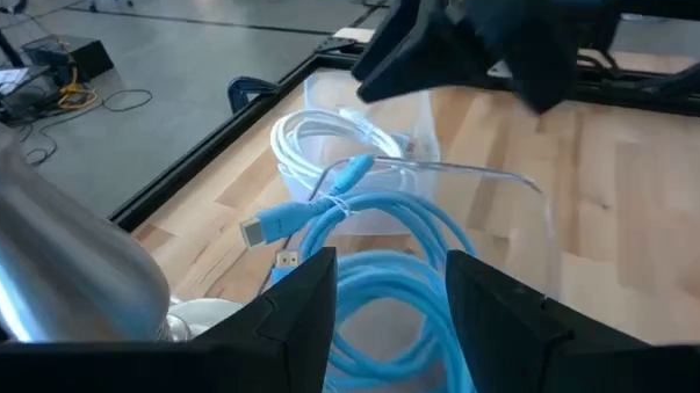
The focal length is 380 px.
Of the point at column 93, row 97 and the point at column 522, row 190, the more remote from the camera is the point at column 93, row 97.
The range from the camera to the point at column 649, row 329 is 272 mm.
In camera coordinates, the point at column 367, row 161 has a depth of 268 mm.
Comparing how far the point at column 145, row 187 and the point at column 517, row 250 are from the camera, the farther is the point at column 145, row 187.
The range from the camera to the point at column 113, row 7 is 4257 mm.
The distance separating the point at column 522, row 190 and the point at column 145, row 187 is roughly 414 mm.
